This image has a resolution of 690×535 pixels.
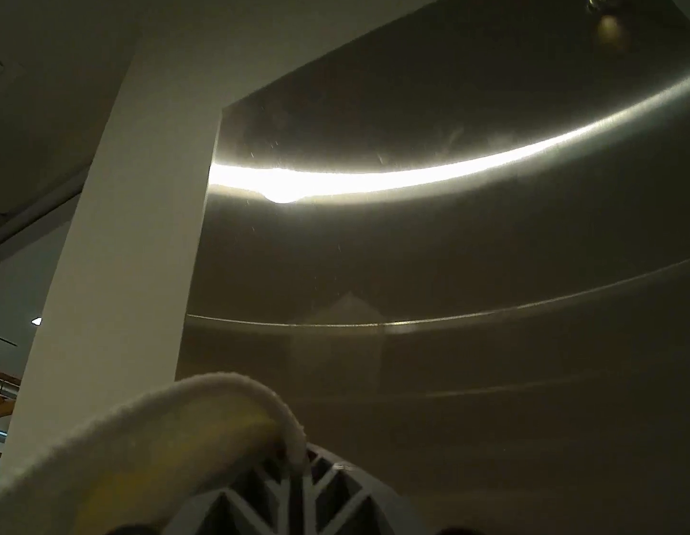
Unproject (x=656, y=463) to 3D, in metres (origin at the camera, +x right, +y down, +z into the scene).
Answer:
(0.101, 0.060, 0.138)

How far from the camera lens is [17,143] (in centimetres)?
129.5

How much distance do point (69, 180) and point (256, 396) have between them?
1.62 m

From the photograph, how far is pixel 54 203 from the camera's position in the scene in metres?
1.47

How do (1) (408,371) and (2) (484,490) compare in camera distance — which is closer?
(2) (484,490)

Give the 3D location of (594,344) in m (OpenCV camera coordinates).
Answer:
(0.092, 0.027, 0.169)

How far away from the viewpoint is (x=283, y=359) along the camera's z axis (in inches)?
8.96

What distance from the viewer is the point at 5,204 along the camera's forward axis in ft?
4.88

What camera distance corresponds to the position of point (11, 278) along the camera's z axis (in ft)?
5.99

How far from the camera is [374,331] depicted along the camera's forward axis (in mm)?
212

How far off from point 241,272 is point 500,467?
0.18 metres

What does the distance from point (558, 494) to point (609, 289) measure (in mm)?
79

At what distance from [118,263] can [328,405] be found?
13.41 inches

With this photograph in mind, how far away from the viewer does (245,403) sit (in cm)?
11.0

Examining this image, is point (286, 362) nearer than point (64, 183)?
Yes

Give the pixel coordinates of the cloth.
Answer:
[8, 523]

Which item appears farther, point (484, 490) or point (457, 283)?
point (457, 283)

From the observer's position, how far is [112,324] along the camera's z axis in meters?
0.41
